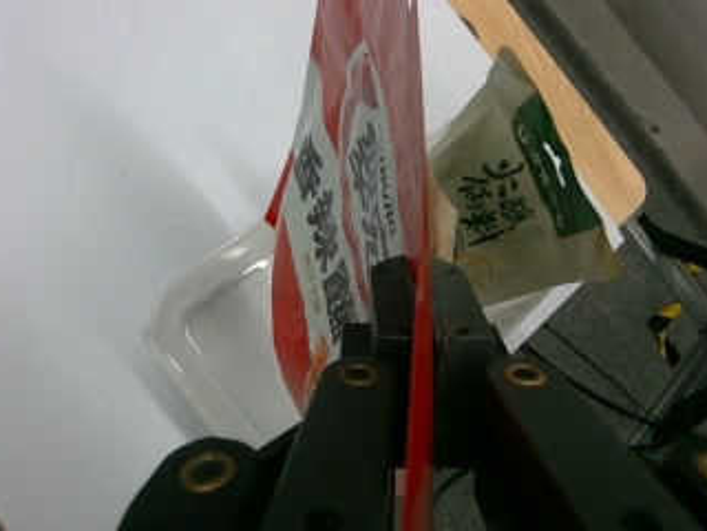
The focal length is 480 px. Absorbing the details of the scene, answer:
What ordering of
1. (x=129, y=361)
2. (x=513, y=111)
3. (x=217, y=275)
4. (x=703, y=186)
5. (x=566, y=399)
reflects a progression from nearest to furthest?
1. (x=566, y=399)
2. (x=513, y=111)
3. (x=129, y=361)
4. (x=217, y=275)
5. (x=703, y=186)

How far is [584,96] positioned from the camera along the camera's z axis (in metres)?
1.301

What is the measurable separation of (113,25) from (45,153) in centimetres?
11.2

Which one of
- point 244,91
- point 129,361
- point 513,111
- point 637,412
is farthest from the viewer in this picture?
point 637,412

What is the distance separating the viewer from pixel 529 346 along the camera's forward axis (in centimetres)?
109.5

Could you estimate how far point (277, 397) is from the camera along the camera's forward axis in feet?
1.062

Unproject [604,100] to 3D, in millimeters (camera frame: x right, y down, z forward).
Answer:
(704, -462, 1316)

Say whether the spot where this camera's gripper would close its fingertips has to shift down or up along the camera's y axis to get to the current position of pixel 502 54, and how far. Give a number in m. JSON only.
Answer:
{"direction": "up", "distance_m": 0.112}

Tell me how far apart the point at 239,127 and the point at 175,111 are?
4.6cm

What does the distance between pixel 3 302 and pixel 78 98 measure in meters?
0.145

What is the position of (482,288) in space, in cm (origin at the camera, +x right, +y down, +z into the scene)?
(8.7, 1.6, 32.0)

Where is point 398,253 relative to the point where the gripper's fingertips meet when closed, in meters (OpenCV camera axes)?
(-0.002, -0.009, 0.003)

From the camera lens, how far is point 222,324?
12.85 inches

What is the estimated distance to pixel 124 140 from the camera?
33.8 centimetres

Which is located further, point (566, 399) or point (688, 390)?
point (688, 390)

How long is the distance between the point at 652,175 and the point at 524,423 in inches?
59.26

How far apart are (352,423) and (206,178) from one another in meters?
0.315

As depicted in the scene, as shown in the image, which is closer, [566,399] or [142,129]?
[566,399]

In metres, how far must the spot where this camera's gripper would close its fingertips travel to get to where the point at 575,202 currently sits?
0.159

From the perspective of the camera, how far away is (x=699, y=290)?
122.4 cm

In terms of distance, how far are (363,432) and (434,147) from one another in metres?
0.284

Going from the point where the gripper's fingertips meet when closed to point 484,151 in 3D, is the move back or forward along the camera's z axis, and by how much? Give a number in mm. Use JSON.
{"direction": "forward", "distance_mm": 178}

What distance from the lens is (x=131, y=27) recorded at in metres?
0.359

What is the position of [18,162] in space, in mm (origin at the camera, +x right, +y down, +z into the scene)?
(-216, -66, 315)

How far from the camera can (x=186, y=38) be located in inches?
14.53

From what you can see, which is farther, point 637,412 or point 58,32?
point 637,412

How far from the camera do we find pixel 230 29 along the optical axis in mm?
380
